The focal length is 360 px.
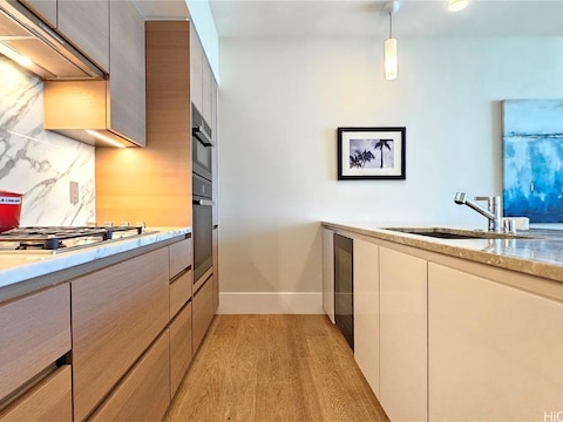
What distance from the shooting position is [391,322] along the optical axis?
1437 millimetres

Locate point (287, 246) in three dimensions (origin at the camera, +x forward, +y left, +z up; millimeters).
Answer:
(3342, -49, -330)

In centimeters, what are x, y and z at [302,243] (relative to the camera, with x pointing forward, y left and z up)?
(335, -18, -30)

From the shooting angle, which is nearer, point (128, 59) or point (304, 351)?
point (128, 59)

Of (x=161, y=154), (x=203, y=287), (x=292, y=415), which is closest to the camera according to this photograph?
(x=292, y=415)

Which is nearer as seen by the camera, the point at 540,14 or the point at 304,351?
the point at 304,351

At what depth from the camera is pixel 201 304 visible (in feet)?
7.55

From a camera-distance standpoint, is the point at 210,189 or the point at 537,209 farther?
the point at 537,209

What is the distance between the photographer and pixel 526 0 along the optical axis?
289cm

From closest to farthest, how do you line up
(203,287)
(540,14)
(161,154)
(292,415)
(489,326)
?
(489,326) < (292,415) < (161,154) < (203,287) < (540,14)

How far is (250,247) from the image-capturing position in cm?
332

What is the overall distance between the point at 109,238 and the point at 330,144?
103 inches

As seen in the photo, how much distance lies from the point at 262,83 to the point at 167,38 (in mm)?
1421

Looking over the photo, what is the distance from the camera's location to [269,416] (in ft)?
5.39

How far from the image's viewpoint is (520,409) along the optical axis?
722 mm

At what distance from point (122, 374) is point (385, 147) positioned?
296cm

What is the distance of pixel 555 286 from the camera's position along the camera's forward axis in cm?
64

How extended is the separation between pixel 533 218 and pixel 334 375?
2535 millimetres

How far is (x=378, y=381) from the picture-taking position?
1609 mm

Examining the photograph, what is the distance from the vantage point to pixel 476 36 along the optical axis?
3.46m

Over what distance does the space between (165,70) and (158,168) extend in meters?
0.56

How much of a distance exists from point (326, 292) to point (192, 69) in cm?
202

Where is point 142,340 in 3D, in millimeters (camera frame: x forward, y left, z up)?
(1159, 464, -431)
